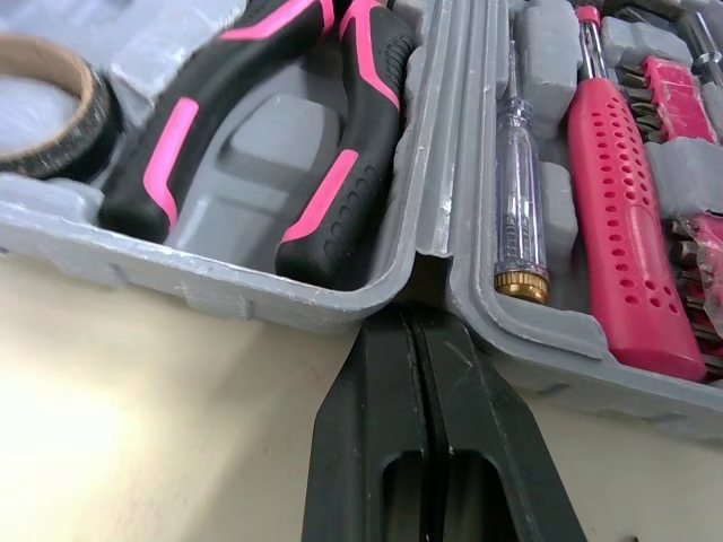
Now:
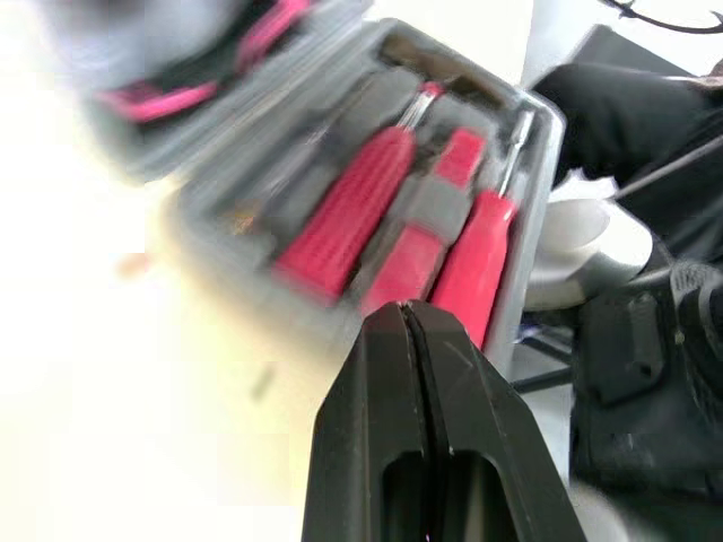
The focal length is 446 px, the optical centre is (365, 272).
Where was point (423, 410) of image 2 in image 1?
on the gripper
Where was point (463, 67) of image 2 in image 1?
out of view
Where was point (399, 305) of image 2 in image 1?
on the gripper
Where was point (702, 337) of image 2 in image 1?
out of view
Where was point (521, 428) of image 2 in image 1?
on the gripper
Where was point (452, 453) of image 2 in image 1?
on the gripper
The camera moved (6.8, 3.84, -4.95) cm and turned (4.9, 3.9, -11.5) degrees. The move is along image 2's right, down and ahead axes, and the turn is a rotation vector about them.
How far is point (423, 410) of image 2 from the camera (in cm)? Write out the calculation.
Match in image 1: it moves with the camera, so can't triangulate
Depth ≈ 6.2 cm
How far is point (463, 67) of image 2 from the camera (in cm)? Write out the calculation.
Match in image 1: out of view, so can't triangulate
Depth ≈ 24.7 cm
